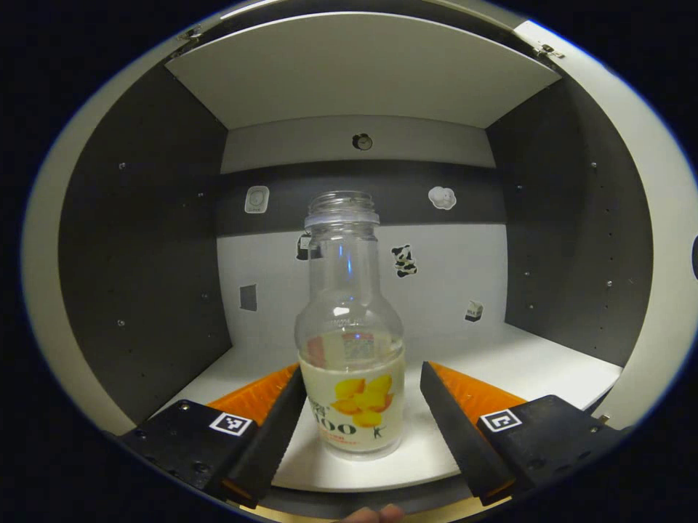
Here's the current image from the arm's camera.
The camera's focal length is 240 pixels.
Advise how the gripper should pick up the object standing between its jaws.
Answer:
Close the jaws gently around its sides and keep it upright, since its top is open.
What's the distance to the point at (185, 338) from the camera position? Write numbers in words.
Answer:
Two hundred eleven millimetres.
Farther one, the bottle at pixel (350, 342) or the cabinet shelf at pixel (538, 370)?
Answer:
The cabinet shelf.
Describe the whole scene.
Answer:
A wide-angle view shows the inside of a cabinet with dark side walls and a white bottom surface. A clear bottle stands between two black and orange gripper jaws. Several small sticker-like pictures are scattered across the grey and white back wall.
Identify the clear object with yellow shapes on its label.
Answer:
It is a transparent bottle without a cap.
